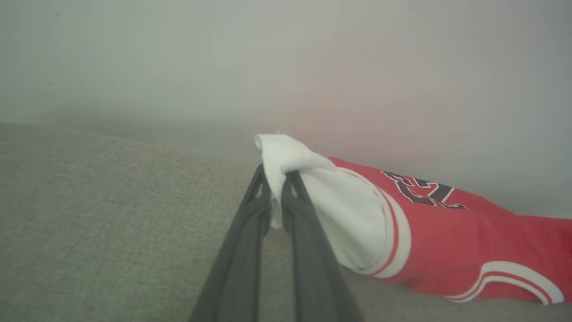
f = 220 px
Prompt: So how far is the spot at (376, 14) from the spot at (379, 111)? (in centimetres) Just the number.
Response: 12.6

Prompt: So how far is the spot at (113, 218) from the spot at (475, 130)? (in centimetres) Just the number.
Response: 44.6

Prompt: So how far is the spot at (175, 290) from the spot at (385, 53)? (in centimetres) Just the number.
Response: 30.5

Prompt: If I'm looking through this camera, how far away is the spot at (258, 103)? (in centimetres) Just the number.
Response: 32.4

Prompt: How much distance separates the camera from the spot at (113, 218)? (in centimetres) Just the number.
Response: 16.0

